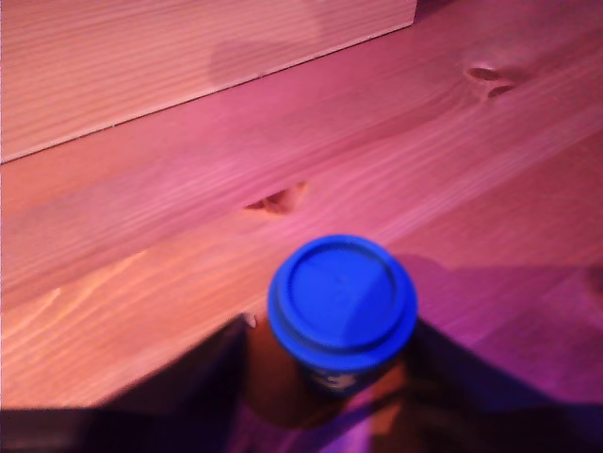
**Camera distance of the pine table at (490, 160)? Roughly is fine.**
around 0.18 m

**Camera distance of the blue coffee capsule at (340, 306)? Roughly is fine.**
around 0.10 m

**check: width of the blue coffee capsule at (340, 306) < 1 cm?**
no

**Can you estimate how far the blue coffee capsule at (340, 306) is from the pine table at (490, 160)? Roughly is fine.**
around 0.12 m

